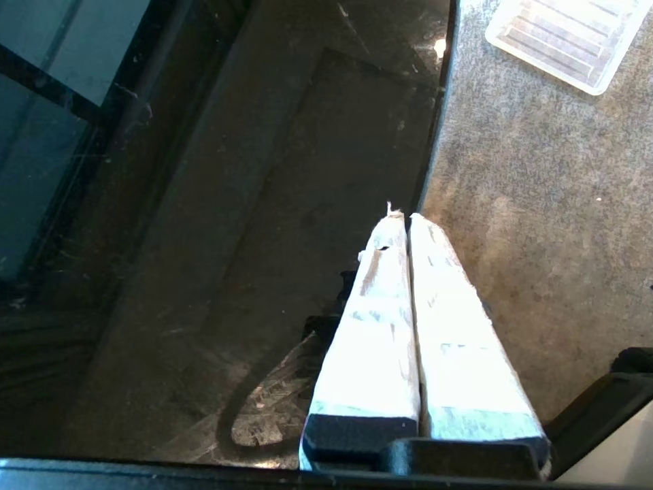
In this image, the depth of pixel (647, 156) is roughly 22.5in.
distance from pixel (626, 92) to pixel (554, 208) is roughly 7.8in
The photo places pixel (519, 55) at a depth of 23.8in.
Pixel (543, 26) sits 23.8in from the camera.
Pixel (519, 55) and pixel (543, 26) are 2.2in apart.
In this image, the depth of pixel (560, 230) is roughly 22.7in.
The estimated depth of pixel (626, 92) from the camera is 23.0in.
